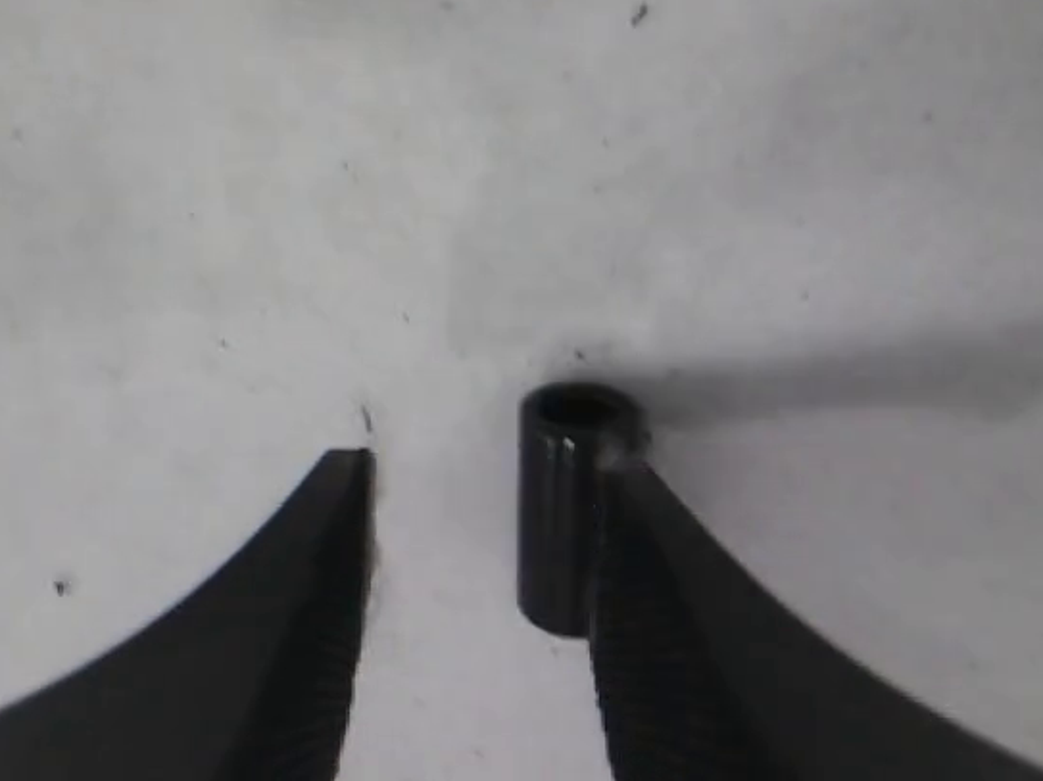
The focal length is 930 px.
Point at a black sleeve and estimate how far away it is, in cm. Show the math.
Pixel: (573, 503)
Edges: (575, 638), (582, 383)
Span in the image = √((582 - 575)² + (638 - 383)²) = 255 px
Physical span ≈ 3.8 cm
Depth = focal length · physical span / span in the image = 930 · 3.8 / 255 = 13.9 cm
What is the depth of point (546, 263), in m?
0.137
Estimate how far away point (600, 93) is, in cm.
12.6
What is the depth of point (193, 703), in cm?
6.7
